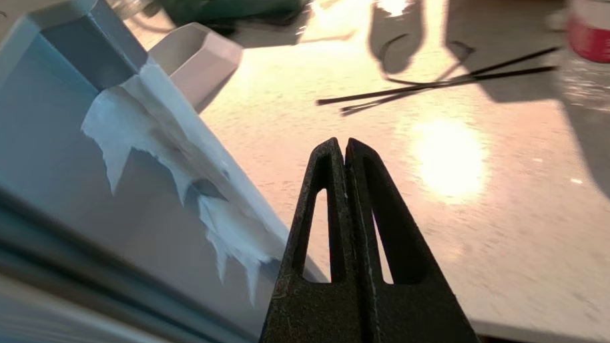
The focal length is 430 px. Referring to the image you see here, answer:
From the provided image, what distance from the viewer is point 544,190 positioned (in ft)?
1.197

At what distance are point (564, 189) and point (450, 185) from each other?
93 mm

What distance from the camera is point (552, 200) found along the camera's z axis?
358 mm

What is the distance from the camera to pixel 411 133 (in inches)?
17.25

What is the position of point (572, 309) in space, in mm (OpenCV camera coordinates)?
(198, 102, 313)

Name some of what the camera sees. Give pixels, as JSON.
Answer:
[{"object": "silver-grey fridge panel", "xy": [45, 125]}]

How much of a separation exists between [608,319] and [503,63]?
0.867ft

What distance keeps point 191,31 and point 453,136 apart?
1.215 feet

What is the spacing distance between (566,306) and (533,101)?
19.7 centimetres

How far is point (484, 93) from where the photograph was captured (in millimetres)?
435

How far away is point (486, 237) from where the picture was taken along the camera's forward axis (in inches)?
14.19

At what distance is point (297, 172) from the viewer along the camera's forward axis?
0.457 meters

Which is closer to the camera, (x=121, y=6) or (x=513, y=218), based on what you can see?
(x=513, y=218)

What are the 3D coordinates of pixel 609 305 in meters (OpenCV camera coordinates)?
(0.221, 0.098, 0.307)

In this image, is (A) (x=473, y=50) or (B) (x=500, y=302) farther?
(A) (x=473, y=50)

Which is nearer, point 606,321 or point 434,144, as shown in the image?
point 606,321

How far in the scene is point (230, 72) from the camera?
0.576 m

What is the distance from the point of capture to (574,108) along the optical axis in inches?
15.51
